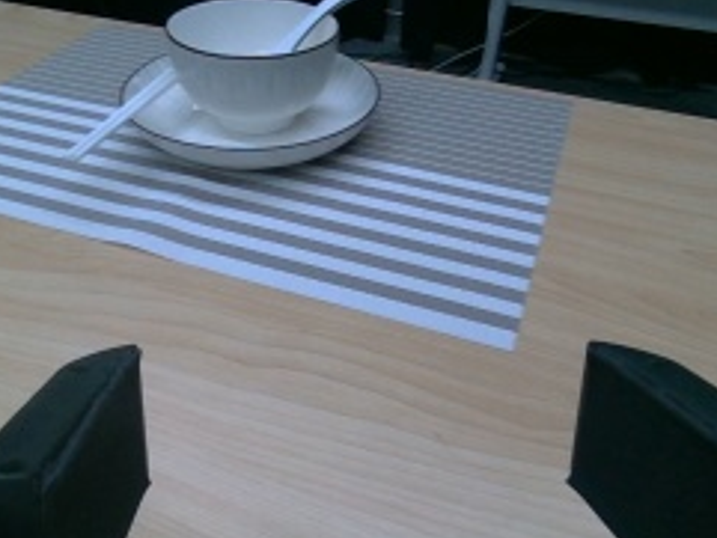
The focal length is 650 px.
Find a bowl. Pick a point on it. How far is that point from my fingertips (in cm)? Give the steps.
Where the fingertips would meet: pixel (356, 376), depth ≈ 11.2 cm
Bowl: pixel (251, 84), depth ≈ 40.2 cm
Forward = object depth - fingertip depth = 40.2 - 11.2 = 29.0 cm
Right of the fingertips ≈ -4.2 cm
Down from the fingertips ≈ -16.5 cm
Distance = √(forward² + right² + down²) = √(29.0² + (-4.2)² + (-16.5)²) = 33.6 cm
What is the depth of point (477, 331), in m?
0.332
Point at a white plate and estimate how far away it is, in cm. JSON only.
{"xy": [260, 153], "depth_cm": 40.3}
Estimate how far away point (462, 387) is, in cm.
30.5
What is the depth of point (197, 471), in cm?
27.2
